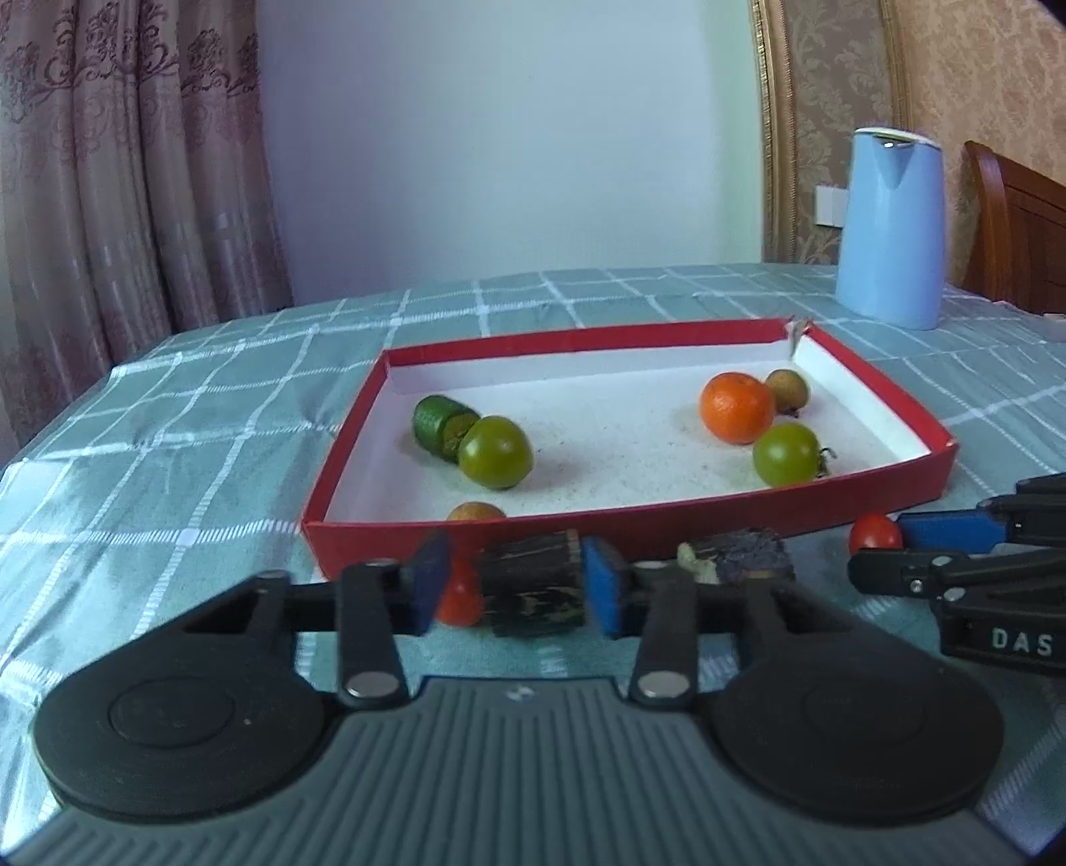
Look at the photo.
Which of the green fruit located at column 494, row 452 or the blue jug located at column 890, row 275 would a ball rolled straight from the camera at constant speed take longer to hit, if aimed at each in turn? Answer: the blue jug
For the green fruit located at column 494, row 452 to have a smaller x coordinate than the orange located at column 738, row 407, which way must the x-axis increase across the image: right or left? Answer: right
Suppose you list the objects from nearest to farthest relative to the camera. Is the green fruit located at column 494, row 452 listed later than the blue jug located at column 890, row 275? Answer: no
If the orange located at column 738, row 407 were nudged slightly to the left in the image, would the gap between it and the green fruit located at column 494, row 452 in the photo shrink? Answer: yes
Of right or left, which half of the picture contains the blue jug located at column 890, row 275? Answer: right
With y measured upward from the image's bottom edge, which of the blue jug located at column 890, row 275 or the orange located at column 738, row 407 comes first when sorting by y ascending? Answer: the orange
